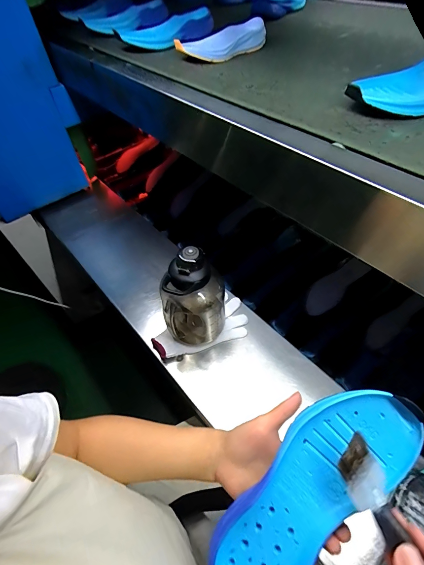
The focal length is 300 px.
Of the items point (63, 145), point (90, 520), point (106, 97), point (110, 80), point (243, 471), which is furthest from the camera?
point (63, 145)

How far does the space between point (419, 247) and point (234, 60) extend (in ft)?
1.972

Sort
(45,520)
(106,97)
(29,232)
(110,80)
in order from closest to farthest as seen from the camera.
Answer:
(45,520) < (110,80) < (106,97) < (29,232)

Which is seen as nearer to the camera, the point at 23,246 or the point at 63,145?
the point at 63,145

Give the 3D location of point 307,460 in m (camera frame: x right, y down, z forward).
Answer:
(0.094, 0.174, 0.292)

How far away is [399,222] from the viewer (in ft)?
2.377

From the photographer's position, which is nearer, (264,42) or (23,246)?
(264,42)

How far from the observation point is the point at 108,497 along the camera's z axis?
0.237m

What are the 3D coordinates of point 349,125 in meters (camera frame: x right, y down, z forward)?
(0.182, -0.207, 0.395)

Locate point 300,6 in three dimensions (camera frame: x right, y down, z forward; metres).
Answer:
(0.259, -0.808, 0.875)

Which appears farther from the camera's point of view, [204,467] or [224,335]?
[224,335]

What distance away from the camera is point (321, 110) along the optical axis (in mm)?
424

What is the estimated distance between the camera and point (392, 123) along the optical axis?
39.6 centimetres

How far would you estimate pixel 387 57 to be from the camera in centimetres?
55.7

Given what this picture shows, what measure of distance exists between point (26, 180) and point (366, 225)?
0.912 meters

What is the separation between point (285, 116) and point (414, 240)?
502 millimetres

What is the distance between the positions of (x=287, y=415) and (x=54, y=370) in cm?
137.5

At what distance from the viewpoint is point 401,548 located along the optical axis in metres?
0.216

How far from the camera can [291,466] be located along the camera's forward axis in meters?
0.292

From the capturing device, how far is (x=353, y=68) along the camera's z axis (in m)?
0.533

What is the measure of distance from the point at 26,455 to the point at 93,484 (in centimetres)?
5.8

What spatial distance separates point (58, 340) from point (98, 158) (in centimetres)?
80.7

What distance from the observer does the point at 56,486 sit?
0.204 metres
